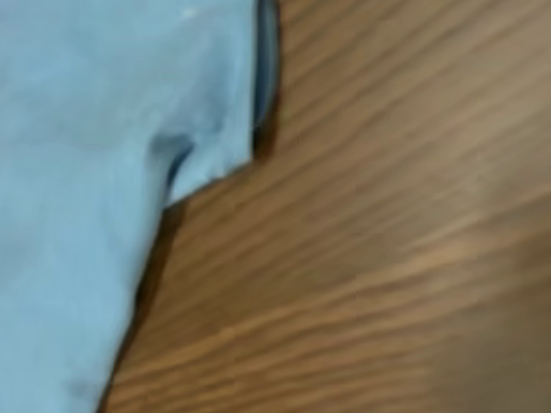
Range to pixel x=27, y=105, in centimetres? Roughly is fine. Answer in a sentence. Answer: The range from the camera to pixel x=27, y=105 is 32 centimetres.
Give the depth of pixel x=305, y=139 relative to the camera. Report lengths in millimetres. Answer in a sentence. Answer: From the viewpoint of this photo, pixel x=305, y=139 is 247 millimetres away.
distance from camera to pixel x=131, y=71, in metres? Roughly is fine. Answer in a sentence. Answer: The camera sees pixel x=131, y=71 at a depth of 0.28 metres.
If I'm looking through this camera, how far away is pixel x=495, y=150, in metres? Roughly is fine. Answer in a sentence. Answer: Pixel x=495, y=150 has a depth from the camera of 0.21 metres.
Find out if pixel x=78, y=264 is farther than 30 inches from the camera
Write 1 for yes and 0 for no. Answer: 0
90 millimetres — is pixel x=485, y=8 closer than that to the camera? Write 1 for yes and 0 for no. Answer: 0
